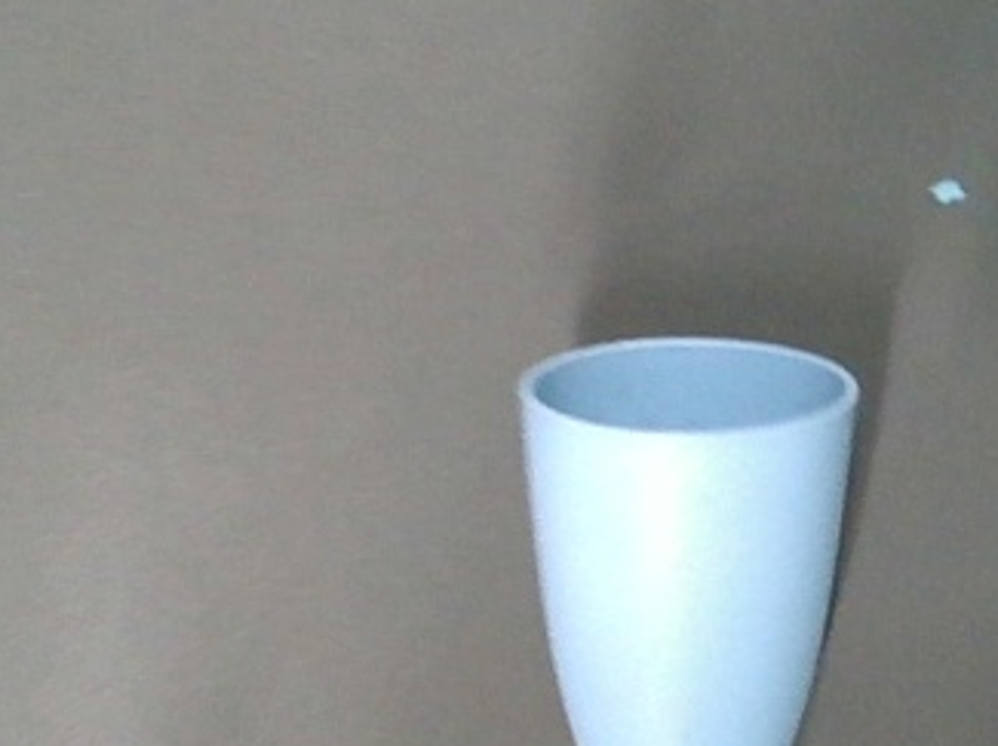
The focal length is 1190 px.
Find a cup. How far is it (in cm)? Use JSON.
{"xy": [689, 458], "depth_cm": 26.2}
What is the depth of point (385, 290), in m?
0.32
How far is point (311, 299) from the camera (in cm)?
31.7
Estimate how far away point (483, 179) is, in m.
0.31
